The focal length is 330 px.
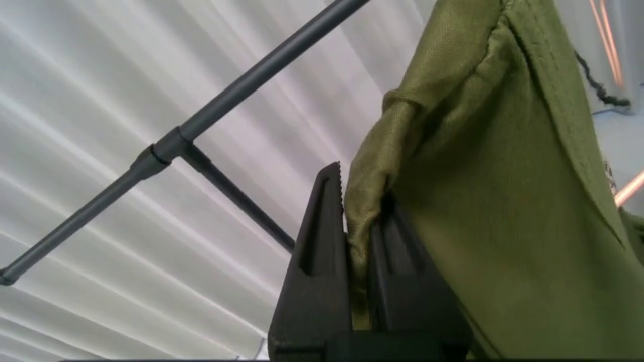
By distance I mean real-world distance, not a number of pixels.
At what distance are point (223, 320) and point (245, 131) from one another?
91.1 centimetres

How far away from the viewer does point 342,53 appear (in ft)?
3.29

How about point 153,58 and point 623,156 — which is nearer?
point 153,58

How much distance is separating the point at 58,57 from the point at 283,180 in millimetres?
704

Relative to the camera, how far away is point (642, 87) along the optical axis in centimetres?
124.1

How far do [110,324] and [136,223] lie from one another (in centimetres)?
51.1

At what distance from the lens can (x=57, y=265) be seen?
1157 millimetres

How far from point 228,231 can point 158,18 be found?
0.73m

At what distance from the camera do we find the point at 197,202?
1.13 m

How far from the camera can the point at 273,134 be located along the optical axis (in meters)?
1.07

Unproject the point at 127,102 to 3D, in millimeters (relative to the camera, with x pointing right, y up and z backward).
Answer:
(-526, 219, -881)

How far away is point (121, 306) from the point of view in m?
1.31

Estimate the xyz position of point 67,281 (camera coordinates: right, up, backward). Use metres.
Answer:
(-0.939, -0.369, -1.199)

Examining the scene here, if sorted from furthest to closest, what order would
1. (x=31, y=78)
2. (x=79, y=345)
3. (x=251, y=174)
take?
(x=79, y=345) > (x=251, y=174) > (x=31, y=78)

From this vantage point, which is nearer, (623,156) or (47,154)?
(47,154)

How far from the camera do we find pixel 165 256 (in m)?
1.24

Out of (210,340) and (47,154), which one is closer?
(47,154)

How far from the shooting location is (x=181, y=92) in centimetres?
91.1

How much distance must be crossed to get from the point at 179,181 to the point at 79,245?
1.476ft

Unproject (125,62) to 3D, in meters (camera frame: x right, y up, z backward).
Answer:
(-0.509, 0.312, -0.843)

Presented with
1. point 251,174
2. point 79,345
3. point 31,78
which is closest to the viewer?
point 31,78

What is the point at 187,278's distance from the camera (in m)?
1.31

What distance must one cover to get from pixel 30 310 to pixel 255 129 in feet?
3.64
